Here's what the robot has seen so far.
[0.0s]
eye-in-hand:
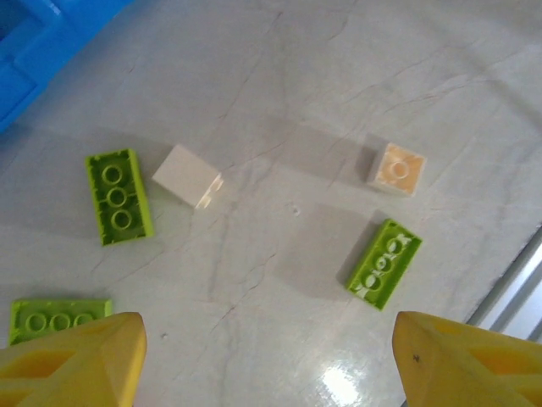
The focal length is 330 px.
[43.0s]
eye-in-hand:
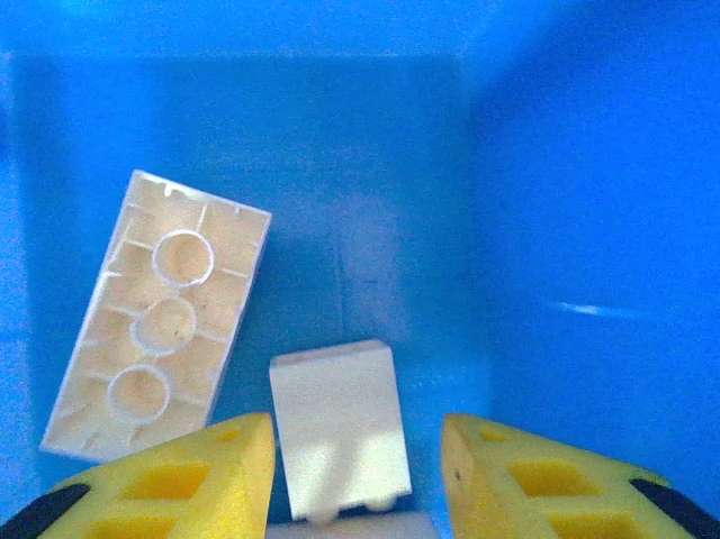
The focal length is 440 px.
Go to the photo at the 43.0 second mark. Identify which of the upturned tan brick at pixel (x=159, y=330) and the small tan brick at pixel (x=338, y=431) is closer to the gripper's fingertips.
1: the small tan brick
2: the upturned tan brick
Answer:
1: the small tan brick
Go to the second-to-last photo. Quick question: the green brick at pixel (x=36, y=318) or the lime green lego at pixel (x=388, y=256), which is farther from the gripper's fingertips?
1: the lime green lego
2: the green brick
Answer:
2: the green brick
